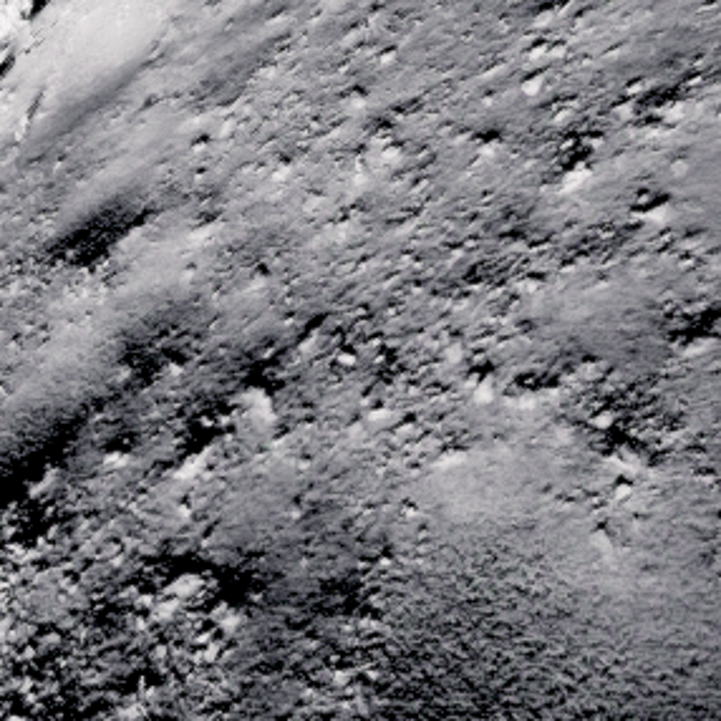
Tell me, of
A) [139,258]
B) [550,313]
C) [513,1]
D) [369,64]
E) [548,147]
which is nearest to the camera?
[550,313]

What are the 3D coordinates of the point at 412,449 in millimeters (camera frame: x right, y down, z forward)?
(136, 199, 1901)

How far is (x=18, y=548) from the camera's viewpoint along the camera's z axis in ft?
9.16

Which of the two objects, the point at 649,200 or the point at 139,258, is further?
the point at 139,258

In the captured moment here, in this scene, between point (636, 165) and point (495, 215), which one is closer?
point (636, 165)

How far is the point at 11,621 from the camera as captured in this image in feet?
8.66

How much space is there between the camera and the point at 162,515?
2.40 metres

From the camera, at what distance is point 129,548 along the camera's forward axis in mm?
2425

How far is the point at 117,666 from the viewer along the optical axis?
223 centimetres

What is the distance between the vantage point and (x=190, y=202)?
318 centimetres

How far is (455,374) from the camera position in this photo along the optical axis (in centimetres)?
191

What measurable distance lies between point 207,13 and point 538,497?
10.6ft

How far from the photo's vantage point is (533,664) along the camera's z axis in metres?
1.48

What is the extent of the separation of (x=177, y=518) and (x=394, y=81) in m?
1.51

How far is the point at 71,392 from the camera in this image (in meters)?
3.06

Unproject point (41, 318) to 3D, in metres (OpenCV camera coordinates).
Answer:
(-1.21, -0.19, 3.50)

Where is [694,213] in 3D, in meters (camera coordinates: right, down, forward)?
(0.74, -0.33, 1.65)

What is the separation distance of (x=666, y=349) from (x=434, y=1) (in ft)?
5.80

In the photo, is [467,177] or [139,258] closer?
[467,177]

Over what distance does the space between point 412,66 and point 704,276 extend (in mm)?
1456

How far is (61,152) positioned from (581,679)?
3778mm

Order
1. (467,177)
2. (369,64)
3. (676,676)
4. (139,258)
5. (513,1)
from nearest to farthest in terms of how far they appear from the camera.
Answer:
(676,676), (467,177), (513,1), (369,64), (139,258)

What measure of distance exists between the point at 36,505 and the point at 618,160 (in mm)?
2104
